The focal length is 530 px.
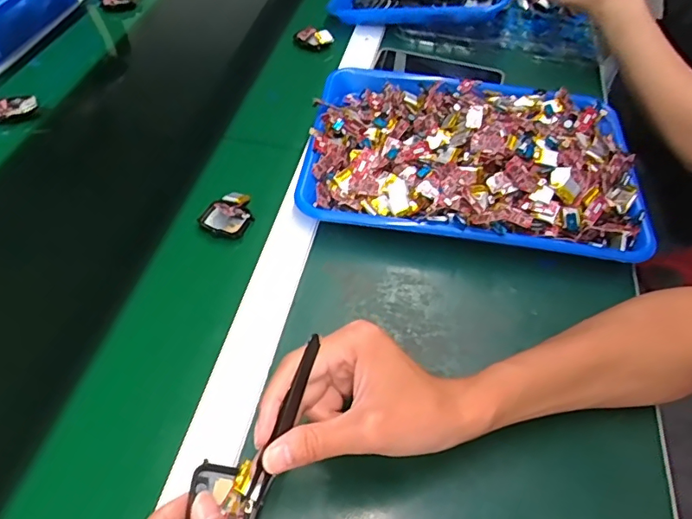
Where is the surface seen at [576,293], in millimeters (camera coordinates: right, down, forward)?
(203, 30, 466)

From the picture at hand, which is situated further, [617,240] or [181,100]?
[181,100]

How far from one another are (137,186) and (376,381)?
2271mm

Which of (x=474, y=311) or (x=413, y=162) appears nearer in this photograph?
(x=474, y=311)

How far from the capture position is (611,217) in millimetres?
481

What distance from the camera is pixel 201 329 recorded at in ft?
1.478

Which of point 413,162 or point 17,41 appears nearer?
point 413,162

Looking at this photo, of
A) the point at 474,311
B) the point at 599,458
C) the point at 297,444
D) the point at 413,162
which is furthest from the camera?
the point at 413,162

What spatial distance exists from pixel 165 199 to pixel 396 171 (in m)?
2.093

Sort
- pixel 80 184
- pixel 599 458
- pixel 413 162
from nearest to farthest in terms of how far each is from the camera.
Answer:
pixel 599 458 → pixel 413 162 → pixel 80 184

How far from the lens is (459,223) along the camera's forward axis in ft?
1.554

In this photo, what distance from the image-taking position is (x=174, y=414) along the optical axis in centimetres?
40.6

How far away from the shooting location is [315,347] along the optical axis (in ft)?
1.055

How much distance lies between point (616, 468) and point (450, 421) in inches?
5.81

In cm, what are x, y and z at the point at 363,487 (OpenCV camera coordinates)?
(1.2, 15.5, 36.1)

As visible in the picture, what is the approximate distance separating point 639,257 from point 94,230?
82.69 inches

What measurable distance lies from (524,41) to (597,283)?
0.426m

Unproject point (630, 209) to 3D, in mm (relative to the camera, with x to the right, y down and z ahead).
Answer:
(274, -48, 511)

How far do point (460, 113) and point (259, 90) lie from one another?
0.228 metres

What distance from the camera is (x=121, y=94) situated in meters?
2.113

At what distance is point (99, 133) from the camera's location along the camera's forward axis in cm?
219.4

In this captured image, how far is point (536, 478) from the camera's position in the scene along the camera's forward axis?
373 mm

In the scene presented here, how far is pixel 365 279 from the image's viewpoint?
47.0cm
